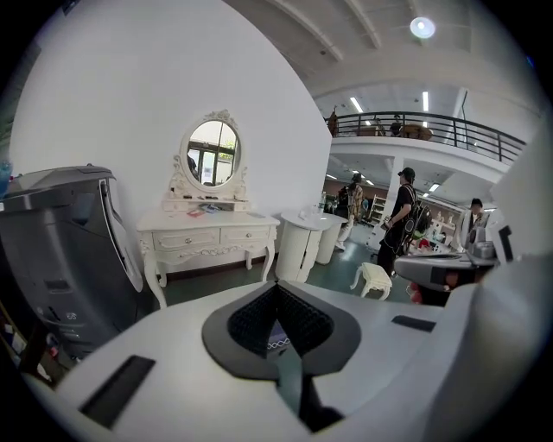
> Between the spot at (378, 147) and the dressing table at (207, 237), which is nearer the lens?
the dressing table at (207, 237)
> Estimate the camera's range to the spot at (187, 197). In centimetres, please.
89.2 cm
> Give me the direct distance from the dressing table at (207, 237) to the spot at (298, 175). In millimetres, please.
1337 mm
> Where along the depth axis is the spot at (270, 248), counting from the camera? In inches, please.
44.7 in
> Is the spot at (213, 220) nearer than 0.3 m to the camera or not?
no
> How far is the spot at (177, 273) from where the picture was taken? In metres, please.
1.072 m
